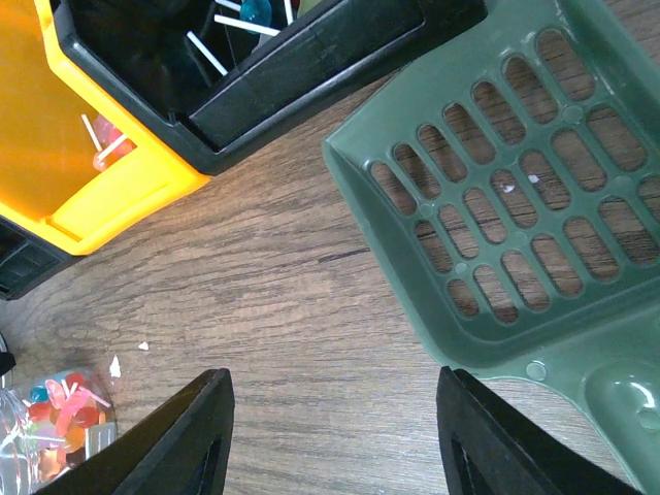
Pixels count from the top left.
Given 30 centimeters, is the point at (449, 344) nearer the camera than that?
Yes
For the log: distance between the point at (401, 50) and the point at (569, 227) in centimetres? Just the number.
7.6
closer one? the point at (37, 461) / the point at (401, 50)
point at (401, 50)
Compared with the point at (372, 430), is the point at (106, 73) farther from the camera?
No
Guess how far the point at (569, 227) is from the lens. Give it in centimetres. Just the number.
12.5
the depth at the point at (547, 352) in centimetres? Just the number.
11.1
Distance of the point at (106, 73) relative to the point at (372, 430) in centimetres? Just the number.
17.0
